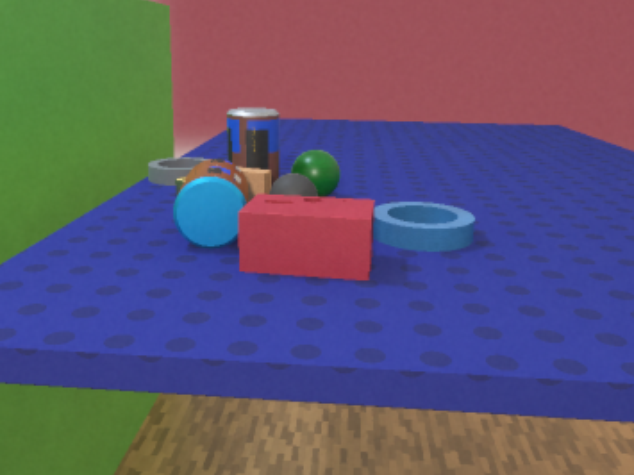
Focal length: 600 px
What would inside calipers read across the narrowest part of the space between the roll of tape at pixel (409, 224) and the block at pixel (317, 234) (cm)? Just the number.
4
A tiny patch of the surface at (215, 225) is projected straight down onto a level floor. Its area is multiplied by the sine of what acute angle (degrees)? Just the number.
0
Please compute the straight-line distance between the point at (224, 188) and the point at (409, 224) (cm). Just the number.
19
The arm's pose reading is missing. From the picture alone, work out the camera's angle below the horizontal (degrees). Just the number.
17
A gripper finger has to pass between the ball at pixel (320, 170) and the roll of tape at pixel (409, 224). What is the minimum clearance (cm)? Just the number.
11
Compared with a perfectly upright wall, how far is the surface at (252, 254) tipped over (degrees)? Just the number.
0
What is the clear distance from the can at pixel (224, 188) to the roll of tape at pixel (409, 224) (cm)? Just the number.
13
